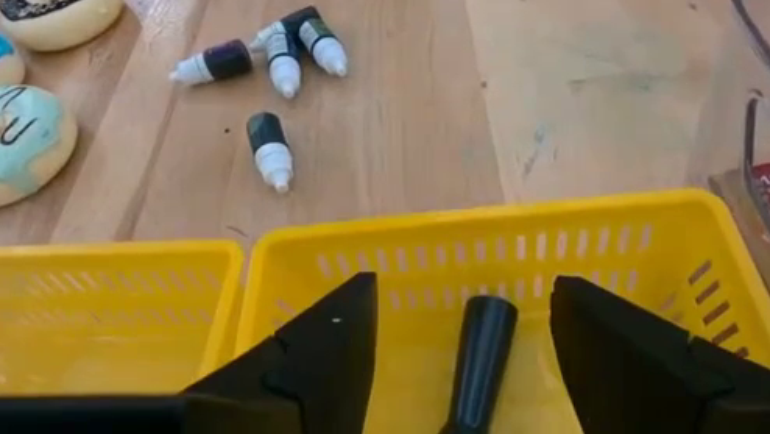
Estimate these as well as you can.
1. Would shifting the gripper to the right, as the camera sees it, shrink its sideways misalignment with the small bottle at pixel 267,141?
No.
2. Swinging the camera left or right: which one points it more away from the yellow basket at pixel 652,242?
Left.
